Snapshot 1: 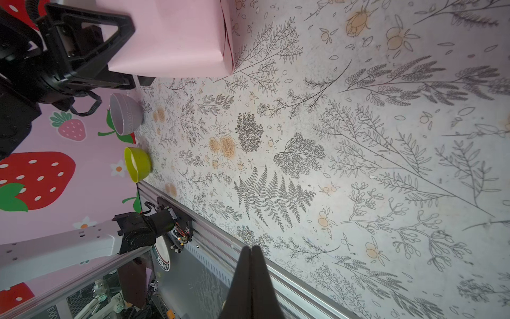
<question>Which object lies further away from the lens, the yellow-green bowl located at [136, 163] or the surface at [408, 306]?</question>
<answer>the yellow-green bowl located at [136, 163]</answer>
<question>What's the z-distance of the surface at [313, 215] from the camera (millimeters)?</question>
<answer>243 mm</answer>
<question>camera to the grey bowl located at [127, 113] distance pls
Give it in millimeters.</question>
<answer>506 mm</answer>
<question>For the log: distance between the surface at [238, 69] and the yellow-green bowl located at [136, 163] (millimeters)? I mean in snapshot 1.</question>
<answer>454 mm</answer>
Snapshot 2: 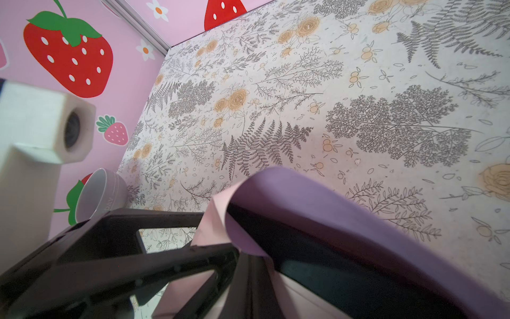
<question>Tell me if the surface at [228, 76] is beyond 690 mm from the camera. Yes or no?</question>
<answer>no</answer>
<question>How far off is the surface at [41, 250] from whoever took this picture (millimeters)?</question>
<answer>93 mm</answer>
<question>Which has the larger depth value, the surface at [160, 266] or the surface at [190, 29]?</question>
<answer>the surface at [190, 29]</answer>
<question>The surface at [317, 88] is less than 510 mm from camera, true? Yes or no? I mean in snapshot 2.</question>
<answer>yes</answer>
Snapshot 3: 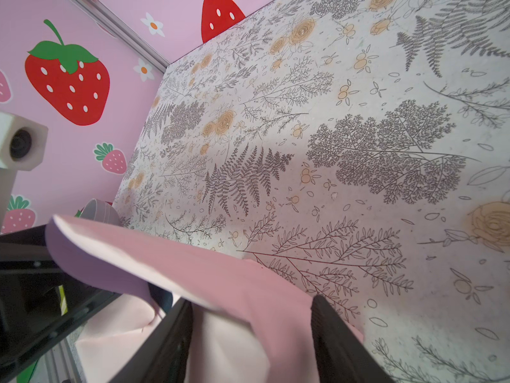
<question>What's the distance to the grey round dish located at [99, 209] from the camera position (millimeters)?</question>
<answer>437 mm</answer>
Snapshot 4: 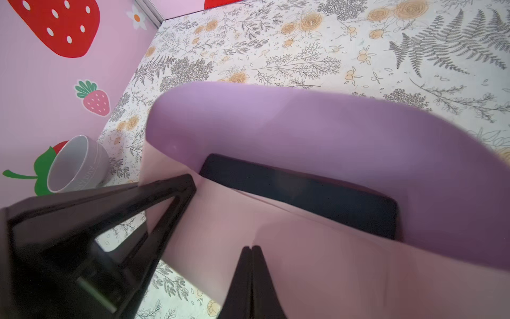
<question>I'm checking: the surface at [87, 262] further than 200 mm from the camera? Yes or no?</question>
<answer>no</answer>
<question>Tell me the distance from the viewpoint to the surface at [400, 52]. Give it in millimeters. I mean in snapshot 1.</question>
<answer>156 mm</answer>
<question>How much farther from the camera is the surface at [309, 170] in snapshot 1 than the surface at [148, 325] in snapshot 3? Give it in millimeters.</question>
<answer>119 mm</answer>
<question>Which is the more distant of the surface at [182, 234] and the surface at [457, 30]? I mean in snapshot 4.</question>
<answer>the surface at [457, 30]</answer>
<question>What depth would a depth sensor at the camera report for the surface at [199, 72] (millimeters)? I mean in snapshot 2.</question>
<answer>457 mm</answer>
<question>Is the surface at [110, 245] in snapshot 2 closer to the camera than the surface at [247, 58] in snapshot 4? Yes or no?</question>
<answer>yes</answer>
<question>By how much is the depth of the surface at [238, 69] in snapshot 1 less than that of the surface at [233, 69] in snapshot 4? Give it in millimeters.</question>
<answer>90 mm</answer>
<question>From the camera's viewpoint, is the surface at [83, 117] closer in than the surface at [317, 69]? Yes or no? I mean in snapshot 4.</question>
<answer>no</answer>
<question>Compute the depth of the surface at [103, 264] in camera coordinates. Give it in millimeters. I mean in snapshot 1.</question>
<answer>709 mm</answer>
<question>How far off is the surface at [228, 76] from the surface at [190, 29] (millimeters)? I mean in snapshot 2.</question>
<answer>312 mm</answer>
